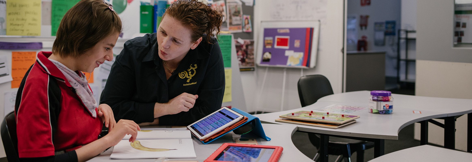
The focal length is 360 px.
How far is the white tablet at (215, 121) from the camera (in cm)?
140.9
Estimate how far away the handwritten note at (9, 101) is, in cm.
253.9
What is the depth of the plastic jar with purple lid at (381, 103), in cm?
198.0
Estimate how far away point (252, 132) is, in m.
1.366
